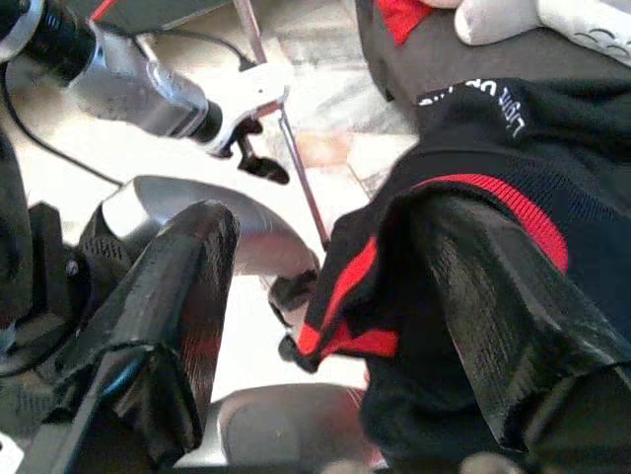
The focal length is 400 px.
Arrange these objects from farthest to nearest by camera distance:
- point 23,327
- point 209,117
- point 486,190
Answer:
point 209,117, point 23,327, point 486,190

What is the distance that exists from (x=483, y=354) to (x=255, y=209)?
1.222ft

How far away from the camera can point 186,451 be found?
0.068 m

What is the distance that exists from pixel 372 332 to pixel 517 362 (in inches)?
2.50

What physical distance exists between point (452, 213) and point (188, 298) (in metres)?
0.052

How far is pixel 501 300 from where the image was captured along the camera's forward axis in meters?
0.065

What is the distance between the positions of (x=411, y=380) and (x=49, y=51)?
311 mm

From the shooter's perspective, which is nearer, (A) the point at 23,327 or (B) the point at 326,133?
(A) the point at 23,327

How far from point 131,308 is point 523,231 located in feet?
0.218

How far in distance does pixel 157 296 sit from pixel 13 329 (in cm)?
19.9

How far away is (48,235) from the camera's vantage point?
21.8cm

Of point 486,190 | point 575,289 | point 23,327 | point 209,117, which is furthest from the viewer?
point 209,117

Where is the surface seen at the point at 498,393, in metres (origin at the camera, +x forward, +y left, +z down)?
(0.068, -0.031, 0.027)

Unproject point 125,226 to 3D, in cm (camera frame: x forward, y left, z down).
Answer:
(33.9, 16.2, -0.6)

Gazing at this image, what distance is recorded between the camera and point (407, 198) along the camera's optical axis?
3.55 inches

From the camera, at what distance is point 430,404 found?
4.94 inches

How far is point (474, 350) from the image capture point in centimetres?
7.3

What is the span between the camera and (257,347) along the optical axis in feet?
3.045

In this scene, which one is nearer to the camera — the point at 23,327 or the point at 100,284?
the point at 23,327

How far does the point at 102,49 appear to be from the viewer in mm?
303

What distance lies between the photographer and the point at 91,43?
29.5 centimetres

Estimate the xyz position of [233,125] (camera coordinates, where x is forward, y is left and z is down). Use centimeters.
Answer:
(44.0, 9.1, -11.8)
